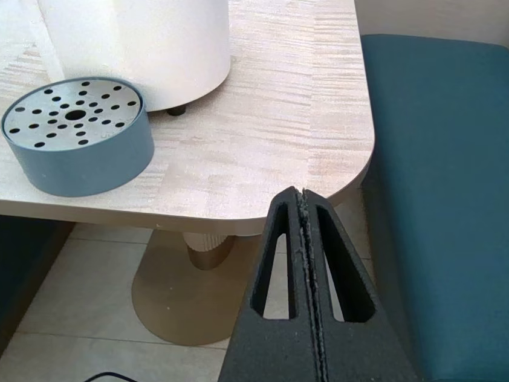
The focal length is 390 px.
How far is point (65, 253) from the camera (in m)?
1.21
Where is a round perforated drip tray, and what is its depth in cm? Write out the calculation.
Position in the image: (75, 126)
Endpoints: (13, 151), (147, 122)
Apparent span = √((147 − 13)² + (151 − 122)²) = 137 px
Actual span ≈ 11.1 cm
Depth = focal length × actual span / apparent span = 390 × 11.1 / 137 = 31.6 cm
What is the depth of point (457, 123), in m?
0.92
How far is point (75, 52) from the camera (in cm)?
36.5
